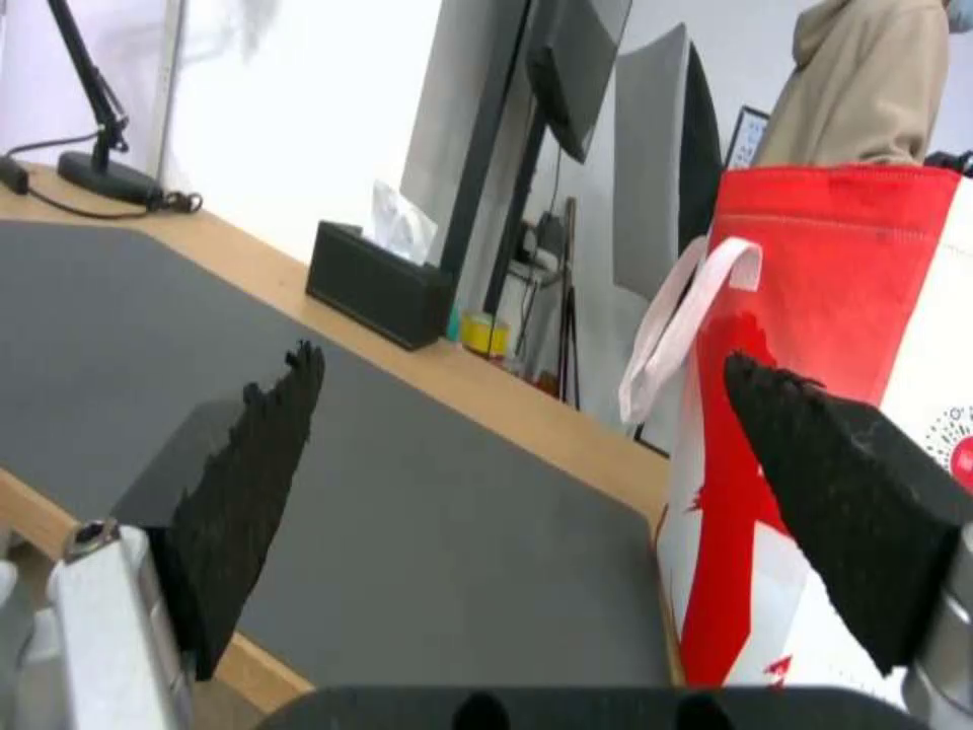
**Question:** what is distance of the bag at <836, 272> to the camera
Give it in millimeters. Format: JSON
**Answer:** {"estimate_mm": 252}

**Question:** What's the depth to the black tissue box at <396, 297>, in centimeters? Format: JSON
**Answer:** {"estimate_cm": 75.7}

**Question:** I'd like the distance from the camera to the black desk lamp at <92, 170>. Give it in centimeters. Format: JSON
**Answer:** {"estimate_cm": 81.9}

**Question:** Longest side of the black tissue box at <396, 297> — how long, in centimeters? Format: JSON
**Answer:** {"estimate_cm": 23.7}

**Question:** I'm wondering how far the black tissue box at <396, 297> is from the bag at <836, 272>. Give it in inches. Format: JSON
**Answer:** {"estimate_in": 23.6}

